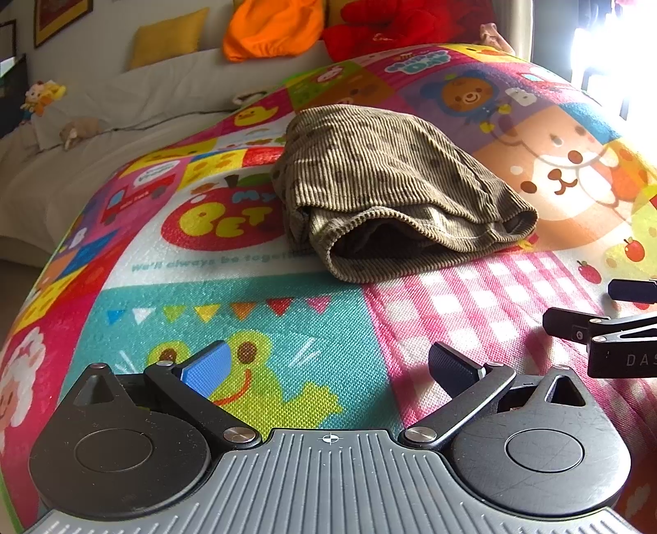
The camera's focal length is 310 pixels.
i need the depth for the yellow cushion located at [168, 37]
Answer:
921 millimetres.
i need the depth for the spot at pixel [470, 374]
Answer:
94 millimetres.
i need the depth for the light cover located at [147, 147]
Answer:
709 millimetres.
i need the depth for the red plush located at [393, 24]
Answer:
683 millimetres.
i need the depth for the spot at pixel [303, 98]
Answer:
654 millimetres.
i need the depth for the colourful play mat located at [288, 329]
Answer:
169 millimetres.
